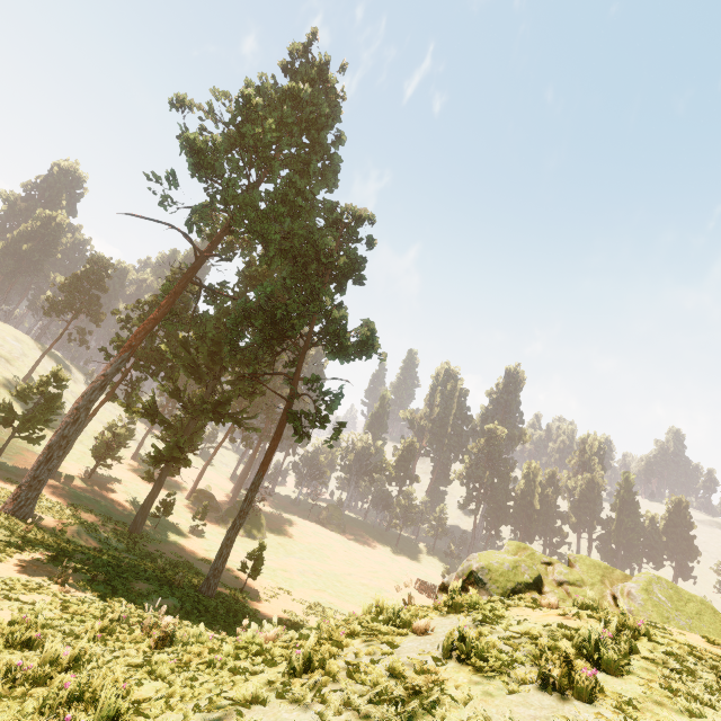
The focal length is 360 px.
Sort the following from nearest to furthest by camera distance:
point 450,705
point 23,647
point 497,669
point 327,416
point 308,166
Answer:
point 450,705, point 497,669, point 23,647, point 327,416, point 308,166

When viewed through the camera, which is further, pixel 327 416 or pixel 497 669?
pixel 327 416

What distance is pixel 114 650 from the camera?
282 inches

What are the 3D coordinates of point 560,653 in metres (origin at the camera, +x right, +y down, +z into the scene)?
(2.68, 3.94, 4.84)

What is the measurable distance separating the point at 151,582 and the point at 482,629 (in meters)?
19.9

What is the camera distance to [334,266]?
27.0m

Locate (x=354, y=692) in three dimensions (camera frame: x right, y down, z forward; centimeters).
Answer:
(-7, 391, 425)

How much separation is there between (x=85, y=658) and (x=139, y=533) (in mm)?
30019

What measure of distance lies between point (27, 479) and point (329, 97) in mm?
36664

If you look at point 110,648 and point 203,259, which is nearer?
point 110,648

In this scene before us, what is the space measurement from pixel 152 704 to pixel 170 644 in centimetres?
488

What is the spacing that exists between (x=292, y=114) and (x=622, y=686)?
3481 centimetres

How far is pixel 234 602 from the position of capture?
23016 mm

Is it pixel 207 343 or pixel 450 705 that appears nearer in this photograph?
pixel 450 705

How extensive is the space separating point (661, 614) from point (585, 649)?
6.69 metres

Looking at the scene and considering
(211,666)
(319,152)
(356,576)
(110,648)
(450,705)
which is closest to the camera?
(450,705)

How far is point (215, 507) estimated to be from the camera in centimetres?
5541

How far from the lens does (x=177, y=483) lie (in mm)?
61562

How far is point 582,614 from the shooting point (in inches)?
251

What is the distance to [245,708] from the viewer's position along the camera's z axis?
420 centimetres

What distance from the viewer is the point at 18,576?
1308 cm

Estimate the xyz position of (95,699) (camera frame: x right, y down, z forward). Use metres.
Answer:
(-3.17, 4.04, 4.30)

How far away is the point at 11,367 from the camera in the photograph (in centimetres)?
6069
